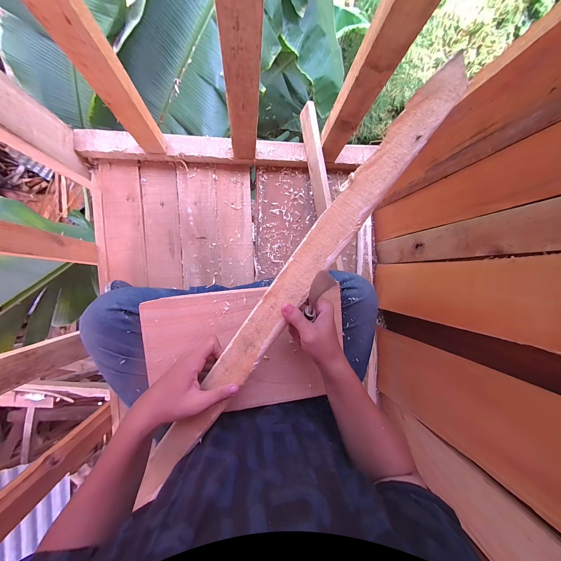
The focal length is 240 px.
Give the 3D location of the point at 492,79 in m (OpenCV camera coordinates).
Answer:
(0.296, -0.281, 0.330)

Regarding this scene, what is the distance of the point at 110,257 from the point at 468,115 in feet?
2.483

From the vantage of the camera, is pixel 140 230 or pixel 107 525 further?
pixel 140 230

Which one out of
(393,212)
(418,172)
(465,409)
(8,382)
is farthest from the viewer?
(393,212)

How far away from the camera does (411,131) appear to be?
0.872 feet

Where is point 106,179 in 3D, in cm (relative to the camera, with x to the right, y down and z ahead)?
(-41.6, -24.1, 56.3)

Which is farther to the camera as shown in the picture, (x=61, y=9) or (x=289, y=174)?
(x=289, y=174)

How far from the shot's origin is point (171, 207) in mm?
588

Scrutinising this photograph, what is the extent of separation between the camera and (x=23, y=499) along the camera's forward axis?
36.9 cm

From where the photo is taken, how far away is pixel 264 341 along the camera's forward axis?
12.59 inches

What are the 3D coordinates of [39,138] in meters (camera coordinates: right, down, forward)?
(-0.442, -0.261, 0.433)

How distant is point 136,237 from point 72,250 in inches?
4.98

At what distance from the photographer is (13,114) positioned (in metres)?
0.388

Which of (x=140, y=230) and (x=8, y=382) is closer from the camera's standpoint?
(x=8, y=382)

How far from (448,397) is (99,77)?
0.765 m

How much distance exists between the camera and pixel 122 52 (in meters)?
0.887

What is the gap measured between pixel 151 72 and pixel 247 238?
0.963 meters

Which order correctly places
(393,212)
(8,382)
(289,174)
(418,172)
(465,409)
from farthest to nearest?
(289,174), (393,212), (418,172), (465,409), (8,382)

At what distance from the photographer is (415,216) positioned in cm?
49.5

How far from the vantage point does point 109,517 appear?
0.274 meters

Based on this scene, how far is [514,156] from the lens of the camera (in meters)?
0.304

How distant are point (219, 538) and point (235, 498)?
1.48 inches

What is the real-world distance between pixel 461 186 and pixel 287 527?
500 mm
